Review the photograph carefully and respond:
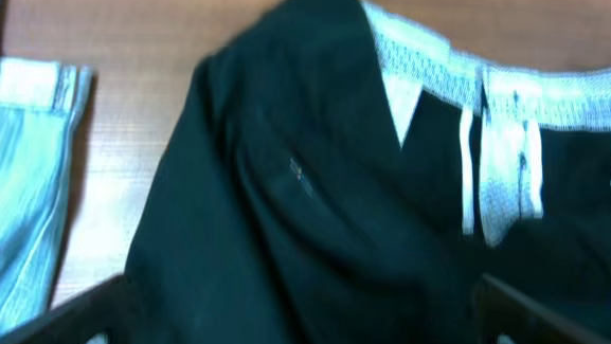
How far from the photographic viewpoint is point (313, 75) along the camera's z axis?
254mm

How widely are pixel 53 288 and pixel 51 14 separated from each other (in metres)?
0.194

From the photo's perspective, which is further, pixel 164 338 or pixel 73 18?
pixel 73 18

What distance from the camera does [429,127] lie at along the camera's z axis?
0.254 meters

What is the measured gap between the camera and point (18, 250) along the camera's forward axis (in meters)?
0.207

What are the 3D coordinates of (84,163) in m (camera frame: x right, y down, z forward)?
(-0.151, -0.006, 0.233)

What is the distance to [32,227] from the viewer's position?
0.209m

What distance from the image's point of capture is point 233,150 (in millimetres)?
240

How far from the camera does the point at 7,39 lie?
243 mm

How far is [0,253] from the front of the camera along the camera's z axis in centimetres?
20.1

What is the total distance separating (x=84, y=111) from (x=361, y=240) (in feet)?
0.698

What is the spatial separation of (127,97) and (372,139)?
177 mm

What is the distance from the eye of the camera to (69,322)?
0.229 ft

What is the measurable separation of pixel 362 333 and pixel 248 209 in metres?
0.111

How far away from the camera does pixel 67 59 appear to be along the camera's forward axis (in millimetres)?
244

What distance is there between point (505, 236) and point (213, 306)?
206 mm

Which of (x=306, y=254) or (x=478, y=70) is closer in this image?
(x=306, y=254)

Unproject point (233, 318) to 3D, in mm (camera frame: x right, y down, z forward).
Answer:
(-45, 92, 215)

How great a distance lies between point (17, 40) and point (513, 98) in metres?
0.369

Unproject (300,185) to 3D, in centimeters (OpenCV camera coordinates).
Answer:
(-0.4, 1.0, 24.0)
